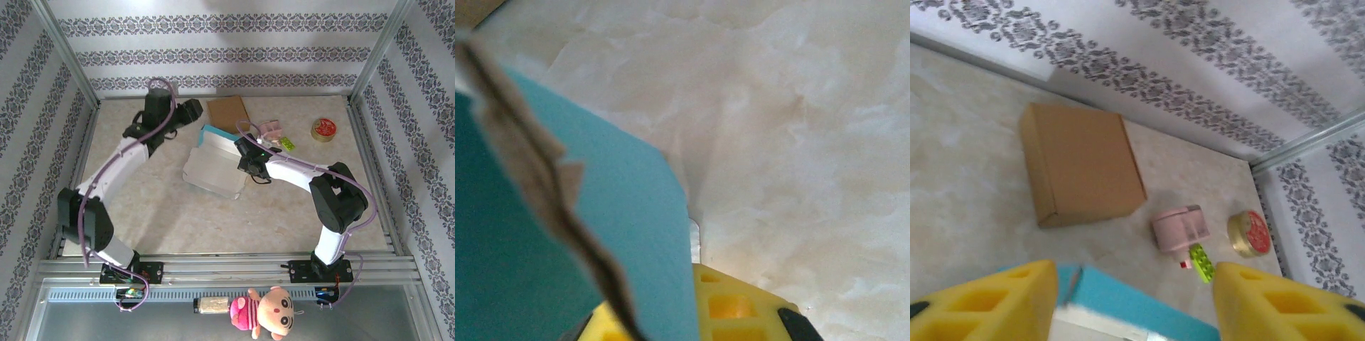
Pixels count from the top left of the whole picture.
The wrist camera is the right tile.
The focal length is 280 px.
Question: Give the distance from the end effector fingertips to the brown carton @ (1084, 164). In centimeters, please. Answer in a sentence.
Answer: The brown carton @ (1084, 164) sits 29.1 cm from the gripper's fingertips.

